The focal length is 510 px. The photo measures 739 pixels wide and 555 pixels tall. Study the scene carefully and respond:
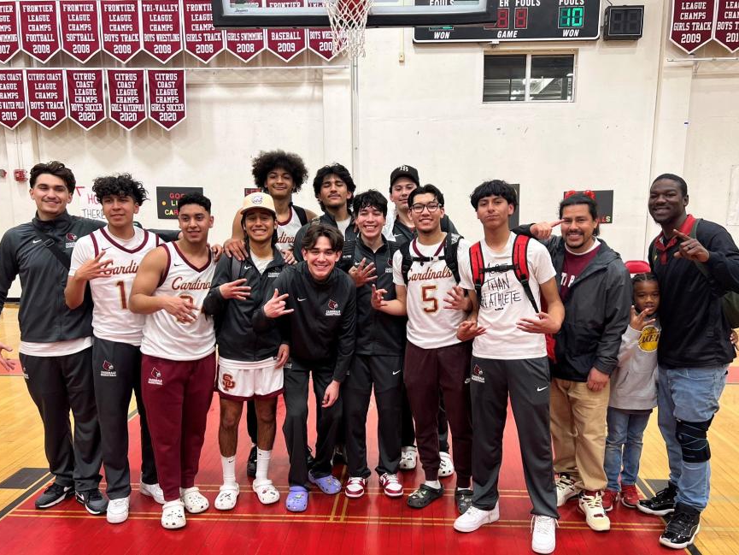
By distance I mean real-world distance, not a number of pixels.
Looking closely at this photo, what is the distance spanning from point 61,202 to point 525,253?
2.95 metres

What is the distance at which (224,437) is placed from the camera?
3.36 metres

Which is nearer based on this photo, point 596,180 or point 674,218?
point 674,218

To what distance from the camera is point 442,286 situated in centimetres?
322

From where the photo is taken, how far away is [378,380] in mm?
3454

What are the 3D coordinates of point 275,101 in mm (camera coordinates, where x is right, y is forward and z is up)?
(-1755, 9457, 3281)

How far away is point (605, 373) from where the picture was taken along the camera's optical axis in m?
3.09

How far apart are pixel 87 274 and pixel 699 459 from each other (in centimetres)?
376

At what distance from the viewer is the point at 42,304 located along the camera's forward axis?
126 inches

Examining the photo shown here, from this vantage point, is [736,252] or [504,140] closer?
[736,252]

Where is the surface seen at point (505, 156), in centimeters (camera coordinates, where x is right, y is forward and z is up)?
(248, 939, 220)

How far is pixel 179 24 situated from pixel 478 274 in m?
8.53

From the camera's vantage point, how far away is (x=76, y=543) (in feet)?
9.90

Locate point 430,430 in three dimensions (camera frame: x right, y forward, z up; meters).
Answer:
(0.40, 3.42, -1.02)

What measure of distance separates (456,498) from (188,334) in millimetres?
2065

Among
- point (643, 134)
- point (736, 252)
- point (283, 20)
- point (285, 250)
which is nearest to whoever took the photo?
point (736, 252)

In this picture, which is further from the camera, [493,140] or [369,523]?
[493,140]

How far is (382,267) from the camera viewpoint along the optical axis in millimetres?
3507

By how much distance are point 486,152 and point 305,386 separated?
715 centimetres

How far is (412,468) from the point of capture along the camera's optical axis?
3930 mm

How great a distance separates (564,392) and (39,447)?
14.1ft

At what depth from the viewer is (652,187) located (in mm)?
3091

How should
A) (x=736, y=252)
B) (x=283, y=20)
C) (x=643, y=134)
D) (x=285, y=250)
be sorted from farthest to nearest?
(x=643, y=134), (x=283, y=20), (x=285, y=250), (x=736, y=252)
